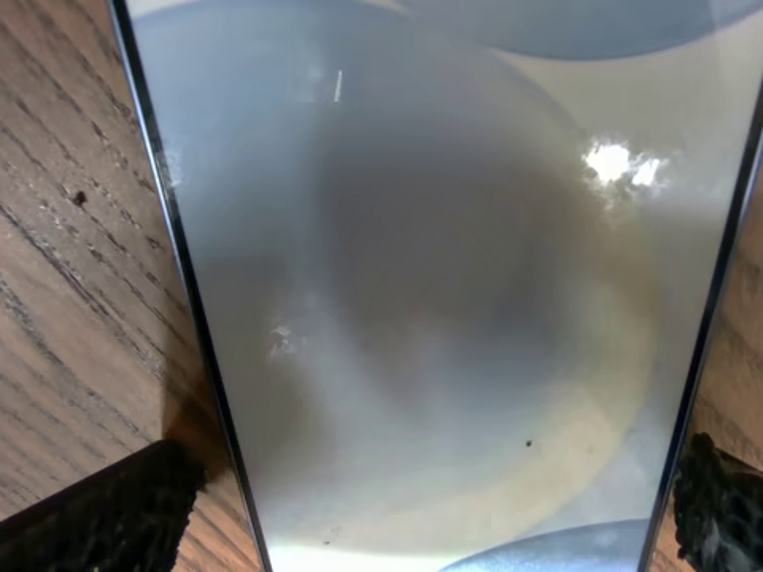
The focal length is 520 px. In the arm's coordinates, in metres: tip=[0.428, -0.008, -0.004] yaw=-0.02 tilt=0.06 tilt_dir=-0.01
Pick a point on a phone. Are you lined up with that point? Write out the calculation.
Phone: at (457, 169)
Going straight down, the gripper lands at: (436, 461)
Offset right in the picture ≈ 0.003 m
Offset up in the picture ≈ 0.055 m
Picture right, in the arm's axes = (cos(yaw), sin(yaw)) = (cos(-0.02), sin(-0.02)) = (1.000, -0.020)
Picture up, in the arm's axes = (-sin(yaw), cos(yaw)) = (0.020, 1.000)
Move = offset right × picture right + offset up × picture up = 0.003 × (1.000, -0.020) + 0.055 × (0.020, 1.000) = (0.004, 0.055) m
Goal = tip + move = (0.428, -0.008) + (0.004, 0.055) = (0.432, 0.047) m
Distance to move = √(0.004² + 0.055²) = 0.055 m
Lined up (within 0.02 m)? 0.055 ≥ 0.02, so no
